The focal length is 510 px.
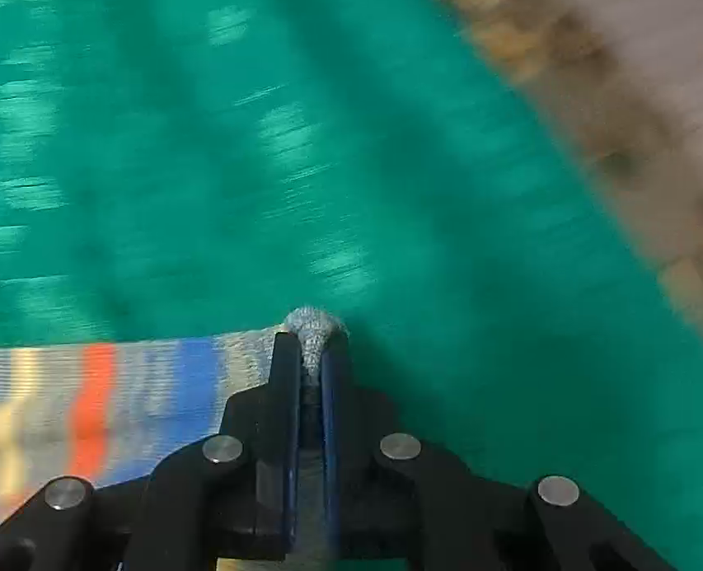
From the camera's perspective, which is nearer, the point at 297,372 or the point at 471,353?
the point at 297,372

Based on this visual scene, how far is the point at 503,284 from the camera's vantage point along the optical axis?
16.6 cm

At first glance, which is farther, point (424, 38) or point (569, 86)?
point (569, 86)

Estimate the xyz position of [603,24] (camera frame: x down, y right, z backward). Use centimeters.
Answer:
(-51.5, 54.0, -85.6)

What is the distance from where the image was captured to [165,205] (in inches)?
6.27

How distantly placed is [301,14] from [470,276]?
0.466 ft

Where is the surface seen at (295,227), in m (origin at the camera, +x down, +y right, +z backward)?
(-0.018, -0.017, -0.157)

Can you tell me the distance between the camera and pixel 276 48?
192 mm

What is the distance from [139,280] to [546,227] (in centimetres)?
14.8

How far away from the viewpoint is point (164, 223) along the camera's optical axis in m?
0.157

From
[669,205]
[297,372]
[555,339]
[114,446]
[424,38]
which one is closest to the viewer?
[297,372]

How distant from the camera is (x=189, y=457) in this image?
0.076 metres

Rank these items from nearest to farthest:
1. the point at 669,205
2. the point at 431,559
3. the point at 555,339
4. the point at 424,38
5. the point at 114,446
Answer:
1. the point at 431,559
2. the point at 114,446
3. the point at 555,339
4. the point at 424,38
5. the point at 669,205

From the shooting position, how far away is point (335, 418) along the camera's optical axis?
0.300ft

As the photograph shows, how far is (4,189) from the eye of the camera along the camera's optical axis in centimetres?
16.3

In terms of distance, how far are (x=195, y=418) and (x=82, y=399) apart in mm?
39

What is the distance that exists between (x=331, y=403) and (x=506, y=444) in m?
0.072

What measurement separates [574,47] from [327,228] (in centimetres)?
92.8

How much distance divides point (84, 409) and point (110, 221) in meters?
0.064

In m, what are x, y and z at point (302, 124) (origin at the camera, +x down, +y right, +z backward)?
(-0.057, -0.017, -0.175)

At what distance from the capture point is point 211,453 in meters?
0.078

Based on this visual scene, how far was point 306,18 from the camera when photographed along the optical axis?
0.678ft

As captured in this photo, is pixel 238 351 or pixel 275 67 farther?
pixel 275 67
